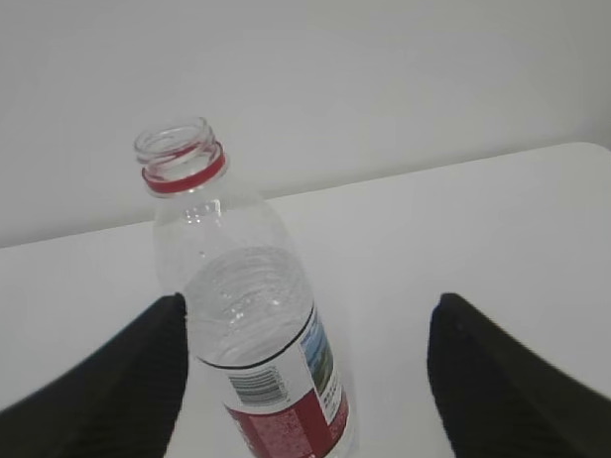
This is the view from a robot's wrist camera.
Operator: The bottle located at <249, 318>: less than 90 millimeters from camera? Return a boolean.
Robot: False
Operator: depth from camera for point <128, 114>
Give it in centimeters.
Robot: Around 48.5 centimeters.
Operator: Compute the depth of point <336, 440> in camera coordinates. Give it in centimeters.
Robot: I'd say 26.8 centimeters.
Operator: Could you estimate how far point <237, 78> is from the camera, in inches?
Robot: I'd say 18.1 inches.
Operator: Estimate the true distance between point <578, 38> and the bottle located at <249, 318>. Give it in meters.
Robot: I'd say 0.416 meters.
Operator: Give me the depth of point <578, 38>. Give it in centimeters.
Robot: The depth is 44.0 centimeters.
